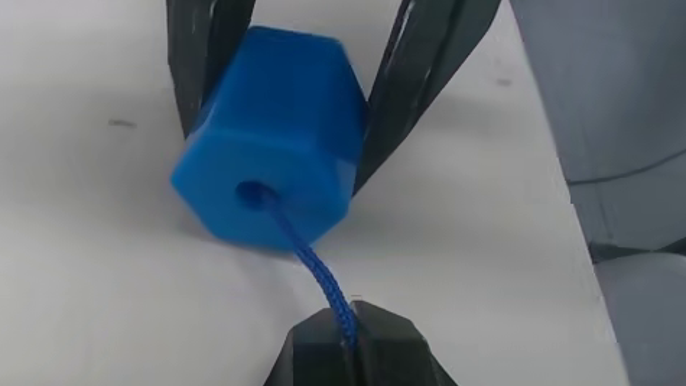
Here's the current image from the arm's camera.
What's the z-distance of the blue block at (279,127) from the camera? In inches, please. 3.6 in
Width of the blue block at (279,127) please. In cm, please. 2.9 cm
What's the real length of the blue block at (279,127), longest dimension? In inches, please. 1.6 in
